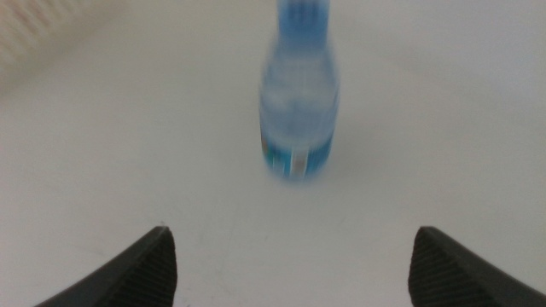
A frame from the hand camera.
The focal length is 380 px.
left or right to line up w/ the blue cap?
Right.
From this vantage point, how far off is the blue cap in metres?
0.228 metres.
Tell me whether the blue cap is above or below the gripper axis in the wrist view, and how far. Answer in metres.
0.070 metres up.
